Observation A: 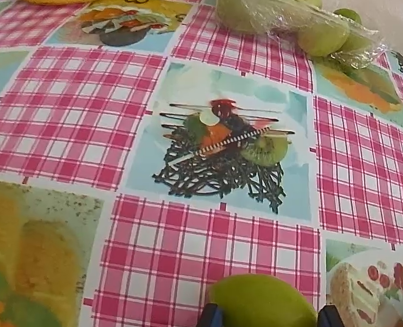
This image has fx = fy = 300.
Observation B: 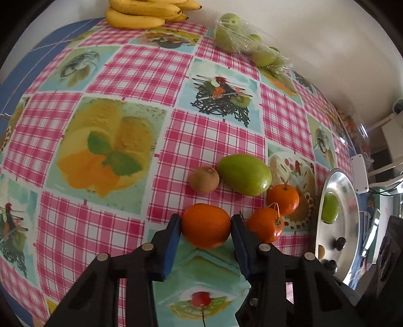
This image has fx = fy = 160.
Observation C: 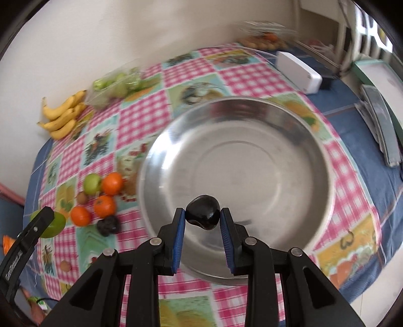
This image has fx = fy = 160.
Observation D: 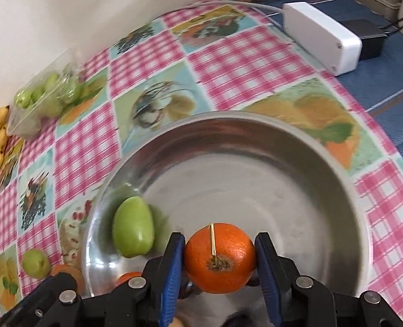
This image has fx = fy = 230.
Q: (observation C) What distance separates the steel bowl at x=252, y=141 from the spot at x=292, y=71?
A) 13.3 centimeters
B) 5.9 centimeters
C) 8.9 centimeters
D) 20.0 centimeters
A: D
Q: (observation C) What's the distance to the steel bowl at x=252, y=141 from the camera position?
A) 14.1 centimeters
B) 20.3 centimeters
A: B
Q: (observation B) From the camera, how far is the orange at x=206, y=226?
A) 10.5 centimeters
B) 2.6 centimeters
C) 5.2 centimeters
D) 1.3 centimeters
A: A
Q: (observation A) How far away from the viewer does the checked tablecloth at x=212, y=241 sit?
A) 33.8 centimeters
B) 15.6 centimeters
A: B
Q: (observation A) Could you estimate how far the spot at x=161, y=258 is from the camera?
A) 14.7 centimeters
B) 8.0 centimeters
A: A
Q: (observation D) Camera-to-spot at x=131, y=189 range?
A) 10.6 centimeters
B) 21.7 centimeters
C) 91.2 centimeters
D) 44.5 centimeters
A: B
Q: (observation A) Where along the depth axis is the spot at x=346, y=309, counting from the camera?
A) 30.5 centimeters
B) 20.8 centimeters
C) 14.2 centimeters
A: C
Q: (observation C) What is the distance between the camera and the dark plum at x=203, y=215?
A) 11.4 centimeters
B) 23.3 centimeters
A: A
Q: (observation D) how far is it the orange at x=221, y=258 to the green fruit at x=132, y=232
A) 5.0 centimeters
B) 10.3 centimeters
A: B
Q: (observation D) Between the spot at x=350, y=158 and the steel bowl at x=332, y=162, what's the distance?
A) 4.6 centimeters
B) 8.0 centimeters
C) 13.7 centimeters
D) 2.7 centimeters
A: A
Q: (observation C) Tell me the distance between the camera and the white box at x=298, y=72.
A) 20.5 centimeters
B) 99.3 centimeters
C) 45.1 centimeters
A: A
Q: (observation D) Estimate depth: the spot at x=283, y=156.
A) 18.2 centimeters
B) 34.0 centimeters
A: A
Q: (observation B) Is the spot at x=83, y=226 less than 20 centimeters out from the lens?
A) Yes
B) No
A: A
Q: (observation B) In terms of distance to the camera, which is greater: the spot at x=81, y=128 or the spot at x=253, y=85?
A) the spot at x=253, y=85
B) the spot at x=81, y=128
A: A
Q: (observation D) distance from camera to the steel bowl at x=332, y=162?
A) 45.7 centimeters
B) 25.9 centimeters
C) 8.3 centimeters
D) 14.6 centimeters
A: D
